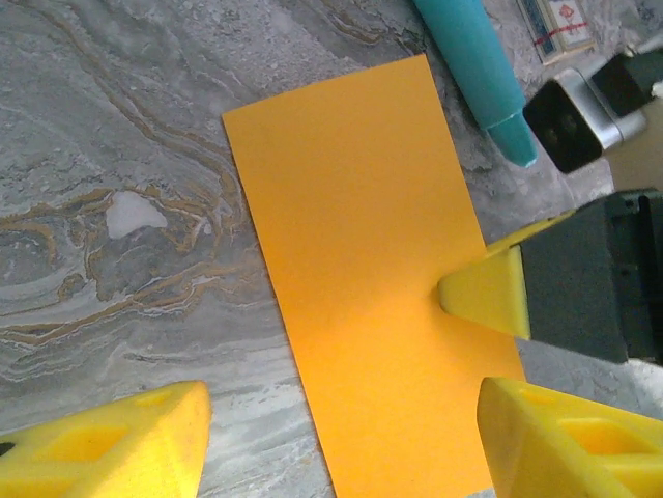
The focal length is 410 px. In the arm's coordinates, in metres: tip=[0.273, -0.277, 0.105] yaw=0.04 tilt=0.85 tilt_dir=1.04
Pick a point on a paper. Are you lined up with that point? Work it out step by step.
Paper: at (373, 259)
Going straight down, the gripper lands at: (228, 378)
Gap right in the picture ≈ 0.054 m
Gap up in the picture ≈ 0.051 m
Picture right, in the arm's axes = (cos(yaw), sin(yaw)) = (cos(0.04), sin(0.04)) = (0.999, 0.040)
Picture up, in the arm's axes = (-sin(yaw), cos(yaw)) = (-0.040, 0.999)
Move = gap right × picture right + gap up × picture up = 0.054 × (0.999, 0.040) + 0.051 × (-0.040, 0.999) = (0.052, 0.053) m
New position = tip + move = (0.273, -0.277) + (0.052, 0.053) = (0.325, -0.224) m
Distance to move = √(0.052² + 0.053²) = 0.074 m
Lined up (within 0.02 m)? 0.074 ≥ 0.02, so no
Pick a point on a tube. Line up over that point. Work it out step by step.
Tube: at (477, 73)
Going straight down, the gripper lands at: (228, 378)
Gap right in the picture ≈ 0.136 m
Gap up in the picture ≈ 0.179 m
Picture right, in the arm's axes = (cos(yaw), sin(yaw)) = (cos(0.04), sin(0.04)) = (0.999, 0.040)
Picture up, in the arm's axes = (-sin(yaw), cos(yaw)) = (-0.040, 0.999)
Move = gap right × picture right + gap up × picture up = 0.136 × (0.999, 0.040) + 0.179 × (-0.040, 0.999) = (0.129, 0.184) m
New position = tip + move = (0.273, -0.277) + (0.129, 0.184) = (0.402, -0.093) m
Distance to move = √(0.129² + 0.184²) = 0.225 m
Lined up already (within 0.02 m)? 0.225 ≥ 0.02, so no
